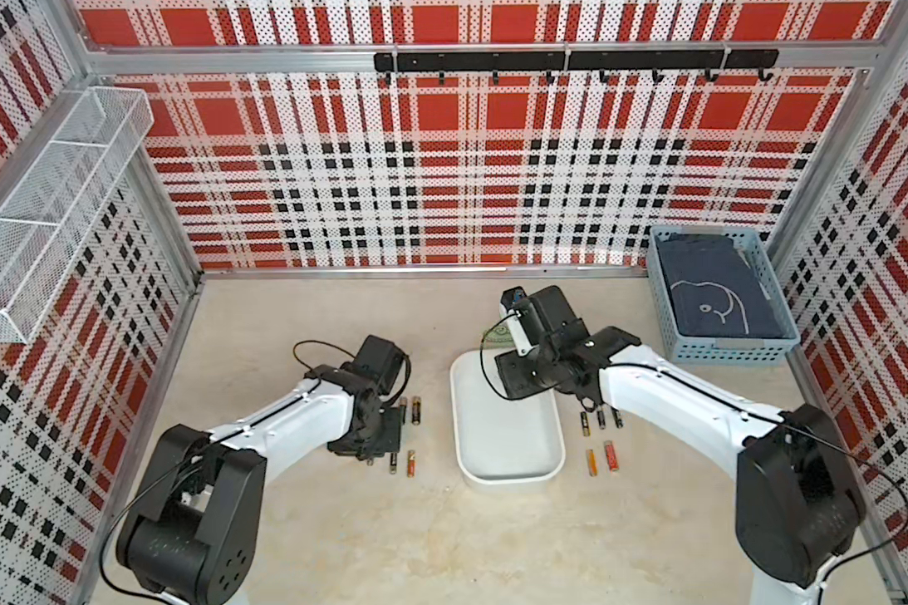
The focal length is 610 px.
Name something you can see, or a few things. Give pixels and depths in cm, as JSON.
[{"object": "black hook rail", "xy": [655, 61], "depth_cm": 90.3}, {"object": "dark blue cloth in basket", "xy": [714, 287], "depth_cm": 109.6}]
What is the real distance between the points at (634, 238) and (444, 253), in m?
0.394
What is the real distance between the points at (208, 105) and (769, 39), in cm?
88.4
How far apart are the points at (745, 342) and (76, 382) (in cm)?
107.4
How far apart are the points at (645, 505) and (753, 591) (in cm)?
32.9
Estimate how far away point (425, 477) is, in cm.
95.6
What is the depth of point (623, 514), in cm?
91.8
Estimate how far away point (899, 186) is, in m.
0.915
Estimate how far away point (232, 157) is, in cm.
107.5
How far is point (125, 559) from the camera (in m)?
0.491
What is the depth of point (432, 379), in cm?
106.2
